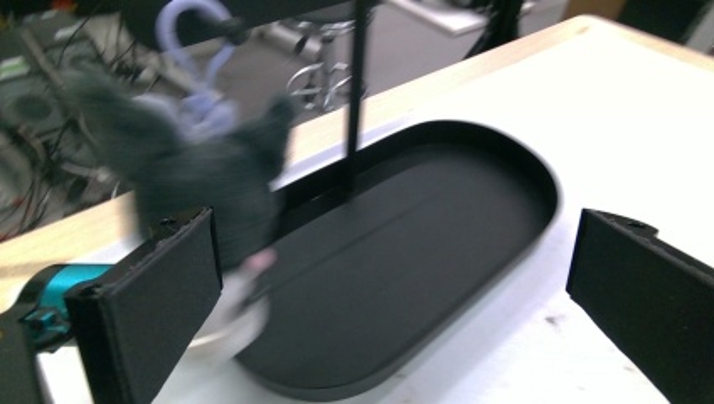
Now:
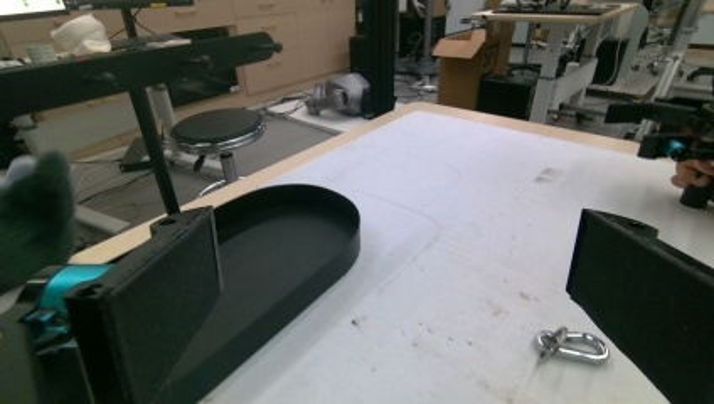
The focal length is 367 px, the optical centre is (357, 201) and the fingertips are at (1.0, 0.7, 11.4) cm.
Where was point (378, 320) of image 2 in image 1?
[579, 324]
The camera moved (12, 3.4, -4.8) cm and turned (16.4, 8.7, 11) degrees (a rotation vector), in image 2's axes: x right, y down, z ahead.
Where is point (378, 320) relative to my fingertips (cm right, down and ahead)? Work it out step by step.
Match in image 1: (579, 324)
Lens distortion: small
With the camera's turn undone = (579, 324) rotated by (-16.4, -8.7, -11) degrees = (561, 394)
Parallax in x = 561 - 378 = 183 px
Pixels from centre = 561 - 357 = 204 px
Depth = (focal length × move right - pixels from centre × move ahead) / parallax = (367 × 12 - 204 × (-4.8)) / 183 = (4404 - (-979.2)) / 183 = 5383.2 / 183 = 29.4 cm
Right of the camera = (x - centre x) × depth / focal length = (378 - 357) × 29.4 / 367 = 1.7 cm
Down from the camera = (y - centre y) × depth / focal length = (320 - 201) × 29.4 / 367 = 9.5 cm
From the fingertips = (right, down, depth) - fingertips = (1.7, 9.5, 29.4) - (1.0, 0.7, 11.4) = (0.7, 8.8, 18.0) cm
Between the fingers? no
